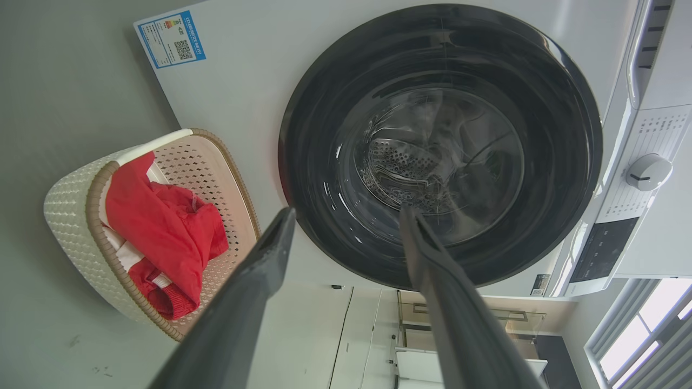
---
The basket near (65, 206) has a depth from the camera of 28.7 cm.
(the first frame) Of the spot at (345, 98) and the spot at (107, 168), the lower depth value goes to the spot at (107, 168).
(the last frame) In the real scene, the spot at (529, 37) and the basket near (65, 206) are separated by 57.3 cm, point to point.
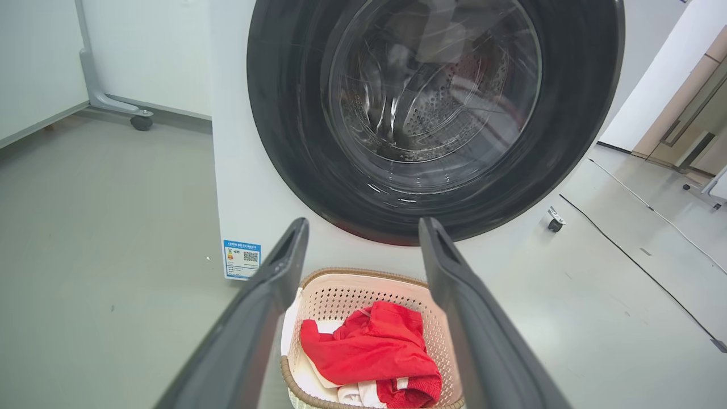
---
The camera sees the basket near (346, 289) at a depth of 54.5 cm.
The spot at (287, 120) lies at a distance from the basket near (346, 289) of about 32.9 cm.
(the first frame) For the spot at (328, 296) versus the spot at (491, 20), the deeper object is the spot at (328, 296).
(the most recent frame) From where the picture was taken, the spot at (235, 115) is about 40.2 cm away.
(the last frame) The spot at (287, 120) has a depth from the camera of 38.5 cm.
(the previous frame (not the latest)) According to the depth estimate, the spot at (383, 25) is 32.9 cm from the camera.
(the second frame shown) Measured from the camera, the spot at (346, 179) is 44.7 cm away.
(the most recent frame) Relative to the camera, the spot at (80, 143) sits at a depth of 85.5 cm.
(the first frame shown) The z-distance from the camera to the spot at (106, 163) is 28.3 cm.
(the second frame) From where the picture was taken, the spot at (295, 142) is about 40.4 cm away.
